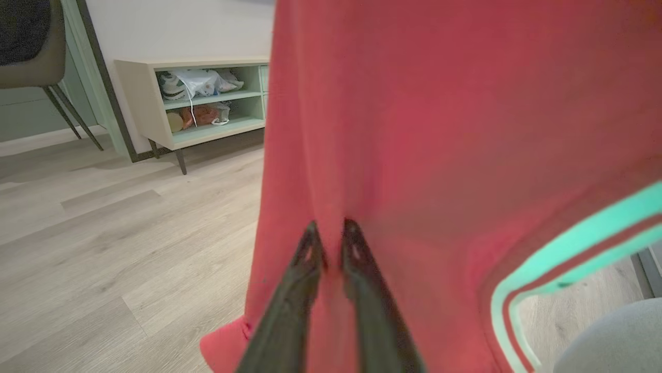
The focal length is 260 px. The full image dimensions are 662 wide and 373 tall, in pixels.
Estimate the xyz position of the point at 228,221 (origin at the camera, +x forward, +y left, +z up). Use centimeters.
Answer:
(100.8, 40.0, -13.6)

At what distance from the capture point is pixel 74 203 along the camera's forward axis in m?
1.091

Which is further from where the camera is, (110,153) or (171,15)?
(110,153)

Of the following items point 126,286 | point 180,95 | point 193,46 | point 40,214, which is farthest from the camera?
point 193,46

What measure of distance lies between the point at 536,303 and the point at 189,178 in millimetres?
1479

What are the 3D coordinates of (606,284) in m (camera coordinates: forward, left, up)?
(0.786, -0.881, -0.311)

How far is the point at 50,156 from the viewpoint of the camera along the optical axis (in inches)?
60.36

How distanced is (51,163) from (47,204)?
0.585m

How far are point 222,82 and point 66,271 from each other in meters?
1.058

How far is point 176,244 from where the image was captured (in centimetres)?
88.1

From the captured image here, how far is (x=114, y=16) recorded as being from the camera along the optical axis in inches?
46.35

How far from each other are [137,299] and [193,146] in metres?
1.227

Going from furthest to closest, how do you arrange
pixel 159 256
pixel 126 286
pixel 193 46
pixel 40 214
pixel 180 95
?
pixel 193 46, pixel 180 95, pixel 40 214, pixel 159 256, pixel 126 286

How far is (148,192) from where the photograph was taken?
117.5 centimetres

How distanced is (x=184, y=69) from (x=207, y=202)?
68.9 cm

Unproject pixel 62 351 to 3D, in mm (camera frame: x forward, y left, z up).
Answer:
(553, 610, -374)

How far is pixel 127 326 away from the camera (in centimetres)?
61.7

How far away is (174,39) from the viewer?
4.585 feet

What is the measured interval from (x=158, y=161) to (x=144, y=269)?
2.940 ft

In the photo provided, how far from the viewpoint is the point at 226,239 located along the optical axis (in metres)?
0.917

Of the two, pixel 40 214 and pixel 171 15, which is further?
pixel 171 15

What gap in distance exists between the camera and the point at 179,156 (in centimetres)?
134.1
